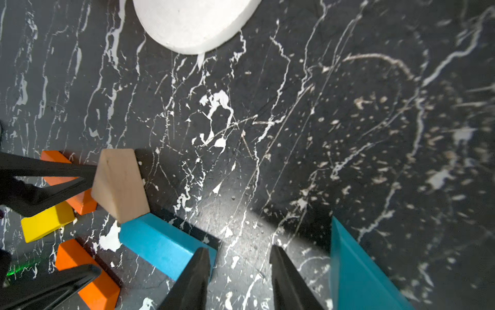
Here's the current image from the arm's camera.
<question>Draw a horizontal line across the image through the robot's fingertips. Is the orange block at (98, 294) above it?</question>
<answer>No.</answer>
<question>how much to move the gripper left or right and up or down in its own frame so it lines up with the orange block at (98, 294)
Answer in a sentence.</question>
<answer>The alignment correction needed for the orange block at (98, 294) in the gripper's own frame is 14.2 cm left and 10.3 cm down.</answer>
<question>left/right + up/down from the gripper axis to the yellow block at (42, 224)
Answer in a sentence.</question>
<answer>The alignment correction needed for the yellow block at (42, 224) in gripper coordinates is 23.8 cm left and 7.1 cm down.</answer>
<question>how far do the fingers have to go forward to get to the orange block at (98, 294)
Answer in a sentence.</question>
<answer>The along-axis distance from the fingertips to the orange block at (98, 294) works out to 3.3 cm.</answer>
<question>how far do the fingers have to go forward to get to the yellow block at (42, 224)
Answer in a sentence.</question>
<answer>Along the tool axis, the yellow block at (42, 224) sits beyond the tool tip by 8.7 cm.</answer>
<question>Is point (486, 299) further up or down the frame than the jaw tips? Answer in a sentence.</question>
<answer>In the frame, point (486, 299) appears further down.</answer>
